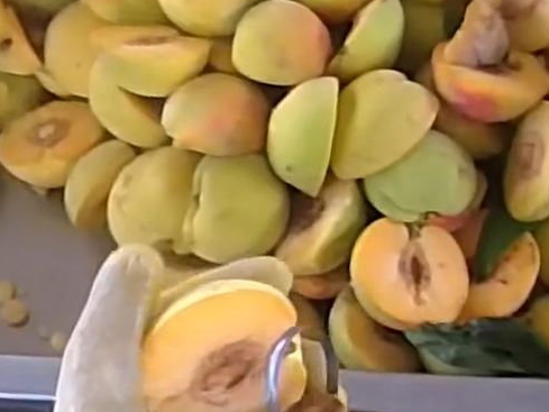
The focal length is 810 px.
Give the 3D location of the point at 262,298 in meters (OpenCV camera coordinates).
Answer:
(-0.004, 0.031, 0.280)

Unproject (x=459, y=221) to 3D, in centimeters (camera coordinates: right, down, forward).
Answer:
(9.6, 0.8, 41.2)

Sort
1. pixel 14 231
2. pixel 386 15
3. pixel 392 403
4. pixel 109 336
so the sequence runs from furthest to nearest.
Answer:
pixel 14 231
pixel 386 15
pixel 392 403
pixel 109 336

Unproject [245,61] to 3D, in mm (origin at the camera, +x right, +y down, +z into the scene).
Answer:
(-15, -76, 428)

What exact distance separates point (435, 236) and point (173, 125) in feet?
0.472

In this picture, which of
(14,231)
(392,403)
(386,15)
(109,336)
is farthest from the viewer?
(14,231)

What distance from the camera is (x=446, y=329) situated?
1.280 feet

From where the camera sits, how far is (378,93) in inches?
15.62

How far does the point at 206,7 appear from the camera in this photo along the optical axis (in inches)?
17.03

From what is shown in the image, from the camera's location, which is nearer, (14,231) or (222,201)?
(222,201)

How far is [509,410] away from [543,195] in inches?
4.10

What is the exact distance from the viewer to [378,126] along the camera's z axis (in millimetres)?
387

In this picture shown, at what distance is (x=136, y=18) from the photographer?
1.522 feet

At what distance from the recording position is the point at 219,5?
1.421 ft

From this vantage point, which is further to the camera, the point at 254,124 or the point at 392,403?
the point at 254,124

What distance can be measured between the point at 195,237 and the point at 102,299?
0.145 meters

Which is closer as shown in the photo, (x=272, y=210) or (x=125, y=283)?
(x=125, y=283)

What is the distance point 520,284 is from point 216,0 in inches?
8.51

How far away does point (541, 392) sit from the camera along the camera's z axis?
377 millimetres

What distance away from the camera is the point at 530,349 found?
1.275 feet

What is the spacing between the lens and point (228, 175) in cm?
41.4

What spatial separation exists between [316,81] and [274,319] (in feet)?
0.539
